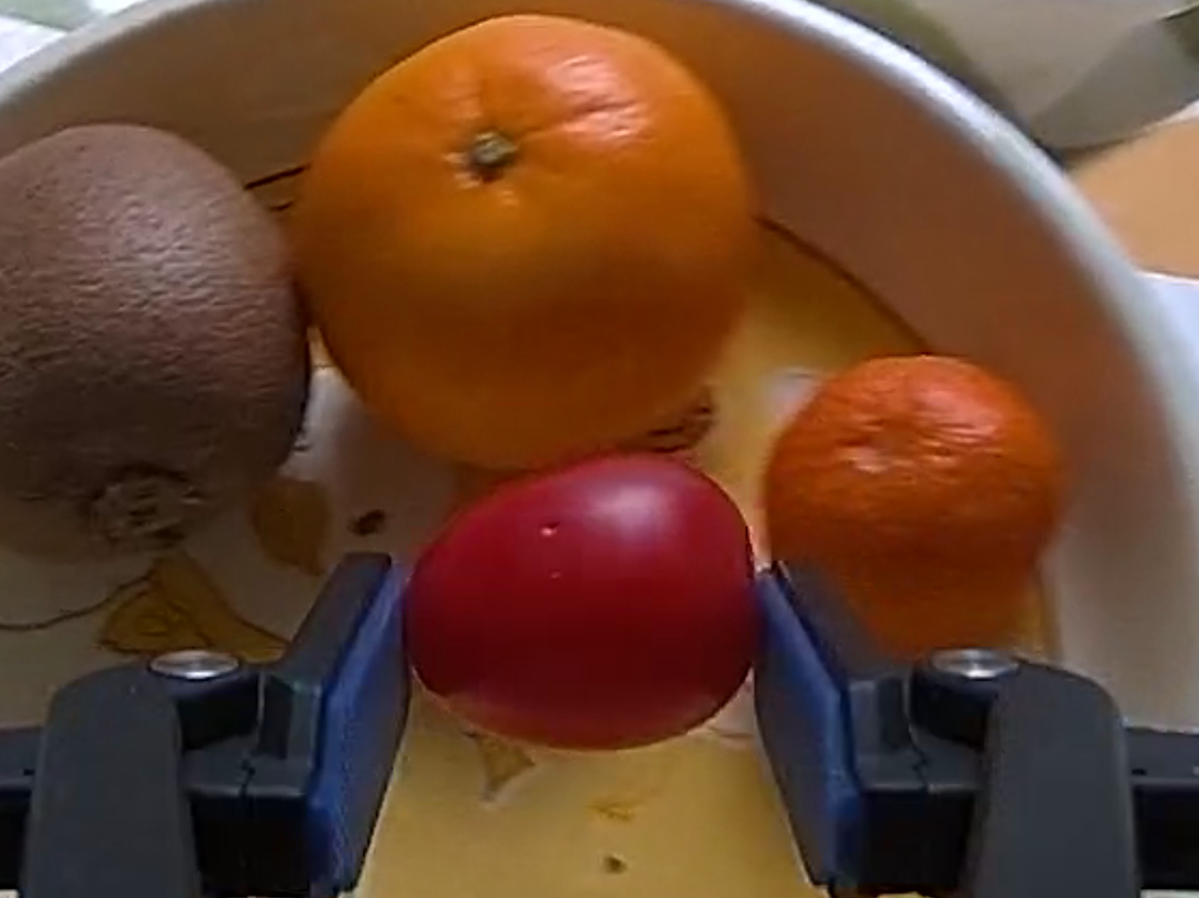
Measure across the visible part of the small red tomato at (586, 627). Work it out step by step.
True size ≈ 2.5 cm
Opposite edges: (548, 474), (617, 749)
Size in the image = √((617 − 548)² + (749 − 474)²) = 284 px
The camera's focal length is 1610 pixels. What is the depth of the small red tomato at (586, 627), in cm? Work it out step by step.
Distance = focal length × true size ÷ size in the image = 1610 × 2.5 ÷ 284 = 14.2 cm
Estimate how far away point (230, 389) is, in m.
0.185
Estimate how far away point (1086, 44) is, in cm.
43.6
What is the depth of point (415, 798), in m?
0.186
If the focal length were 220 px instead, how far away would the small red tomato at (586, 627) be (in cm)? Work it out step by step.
Distance = focal length × true size ÷ size in the image = 220 × 2.5 ÷ 284 = 1.9 cm
